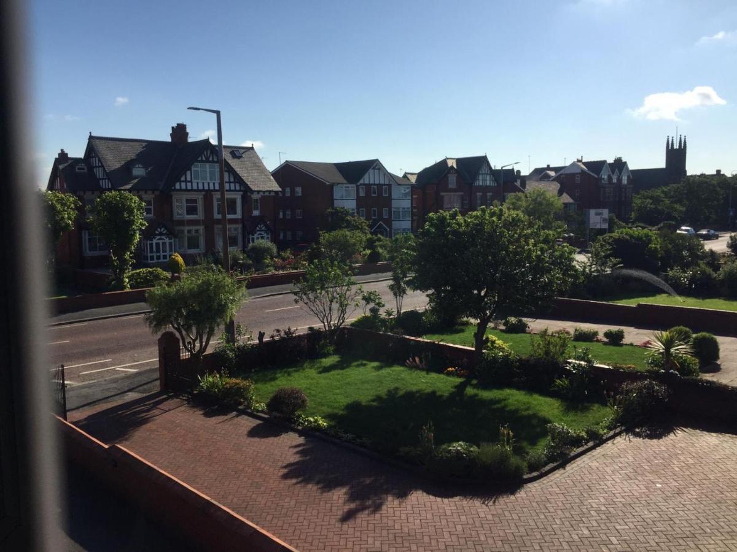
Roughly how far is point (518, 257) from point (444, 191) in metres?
58.2

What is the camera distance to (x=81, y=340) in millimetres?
24750

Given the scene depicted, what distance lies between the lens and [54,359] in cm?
2142

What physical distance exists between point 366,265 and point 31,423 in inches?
1668

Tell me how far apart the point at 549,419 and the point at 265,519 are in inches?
287

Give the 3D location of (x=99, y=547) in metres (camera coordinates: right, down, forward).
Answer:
(-4.17, 4.22, 9.77)

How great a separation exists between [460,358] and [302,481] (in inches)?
354

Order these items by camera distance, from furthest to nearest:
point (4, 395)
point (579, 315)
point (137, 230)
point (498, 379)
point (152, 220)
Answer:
1. point (152, 220)
2. point (137, 230)
3. point (579, 315)
4. point (498, 379)
5. point (4, 395)

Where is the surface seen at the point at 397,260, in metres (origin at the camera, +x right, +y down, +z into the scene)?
(1.17, -0.60, 25.20)

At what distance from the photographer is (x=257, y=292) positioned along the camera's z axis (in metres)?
36.8

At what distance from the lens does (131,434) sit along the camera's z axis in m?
14.6

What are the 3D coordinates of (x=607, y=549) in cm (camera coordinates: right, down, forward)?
(343, 393, 905)

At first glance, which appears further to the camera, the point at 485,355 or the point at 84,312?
the point at 84,312

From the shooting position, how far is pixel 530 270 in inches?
695

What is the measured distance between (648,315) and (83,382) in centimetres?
2172

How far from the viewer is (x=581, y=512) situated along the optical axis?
33.5 ft

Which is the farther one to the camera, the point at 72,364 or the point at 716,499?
the point at 72,364

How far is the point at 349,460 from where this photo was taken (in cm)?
1270

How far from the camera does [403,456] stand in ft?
41.1

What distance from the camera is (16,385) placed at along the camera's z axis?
14.9 ft

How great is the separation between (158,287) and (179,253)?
31.6 metres

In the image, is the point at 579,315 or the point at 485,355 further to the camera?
the point at 579,315

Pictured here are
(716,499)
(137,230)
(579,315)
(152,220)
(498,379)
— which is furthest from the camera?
(152,220)
